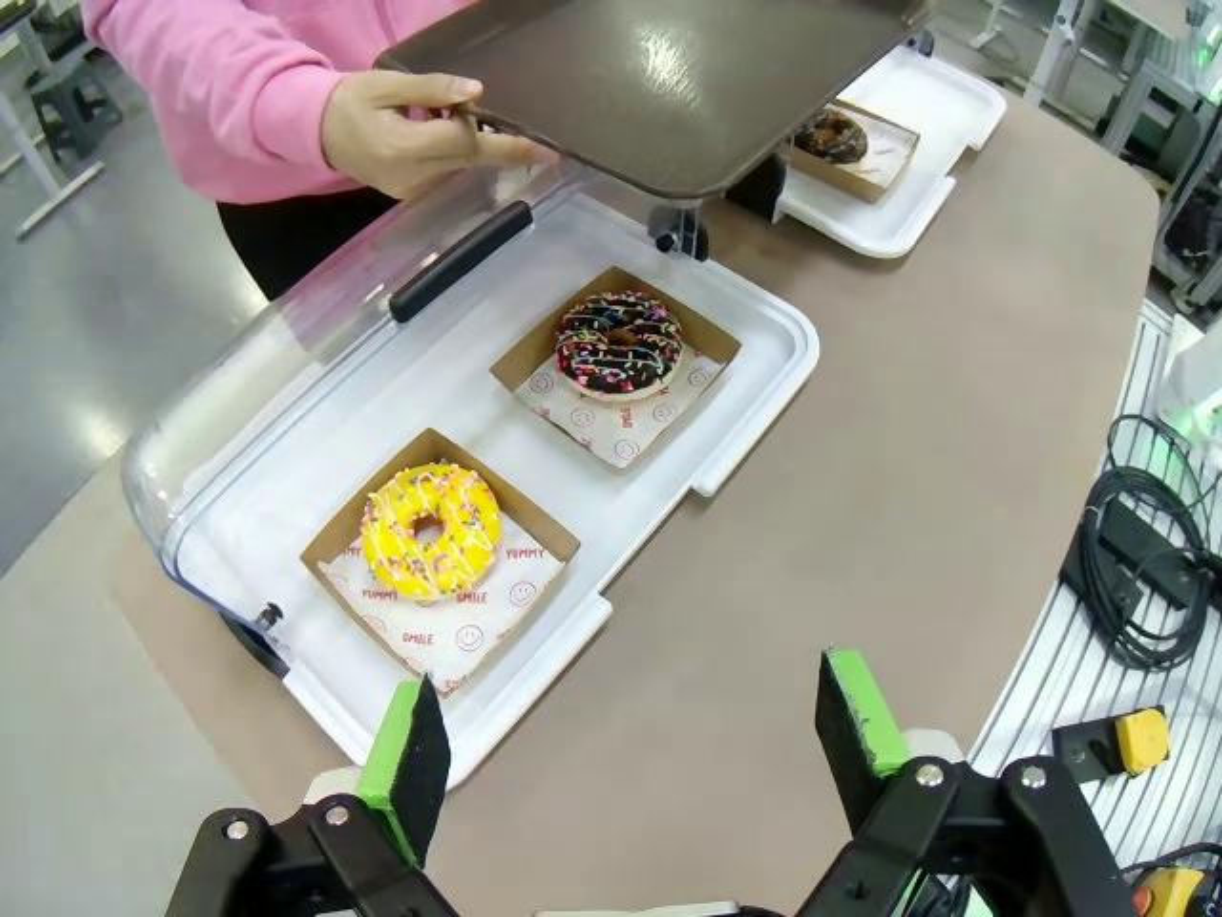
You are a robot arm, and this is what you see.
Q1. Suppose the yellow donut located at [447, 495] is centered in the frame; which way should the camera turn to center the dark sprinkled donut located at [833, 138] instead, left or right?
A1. right

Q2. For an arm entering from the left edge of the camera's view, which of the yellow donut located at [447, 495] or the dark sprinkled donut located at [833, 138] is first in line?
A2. the yellow donut

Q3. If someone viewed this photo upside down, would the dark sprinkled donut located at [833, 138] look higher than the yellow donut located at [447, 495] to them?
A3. no

